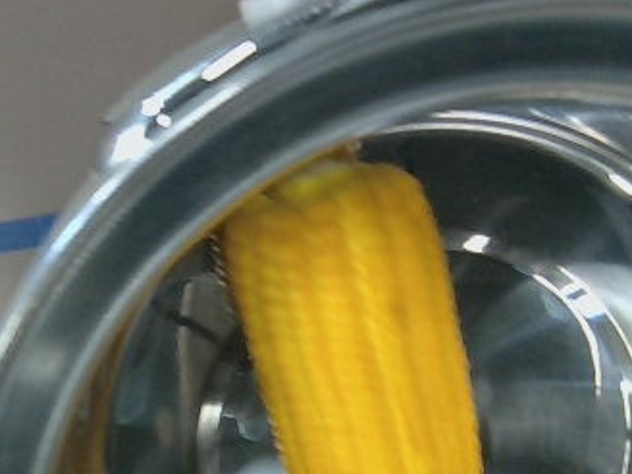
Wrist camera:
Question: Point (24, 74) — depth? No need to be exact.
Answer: 0.27 m

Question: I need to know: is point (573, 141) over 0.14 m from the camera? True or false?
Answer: True

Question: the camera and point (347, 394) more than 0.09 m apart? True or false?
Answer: True

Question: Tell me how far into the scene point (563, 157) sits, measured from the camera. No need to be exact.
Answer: 0.25 m

